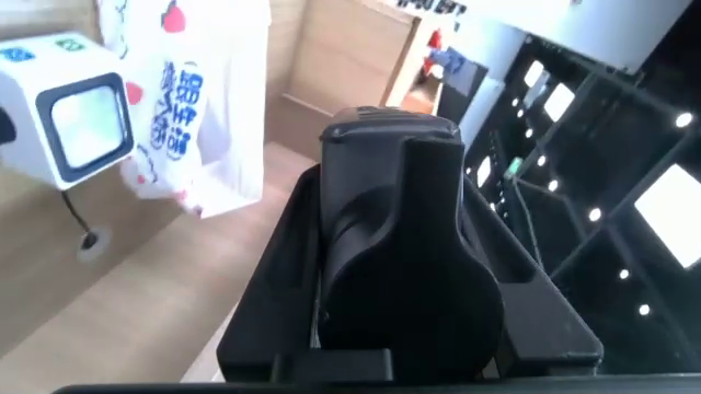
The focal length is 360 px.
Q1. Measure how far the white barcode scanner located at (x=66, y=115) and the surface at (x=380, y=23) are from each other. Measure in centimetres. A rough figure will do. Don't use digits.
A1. sixty-seven centimetres

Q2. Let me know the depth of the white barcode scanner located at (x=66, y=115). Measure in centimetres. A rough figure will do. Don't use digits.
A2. twenty-nine centimetres

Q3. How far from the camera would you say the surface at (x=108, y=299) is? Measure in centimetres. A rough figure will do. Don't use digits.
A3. forty-eight centimetres

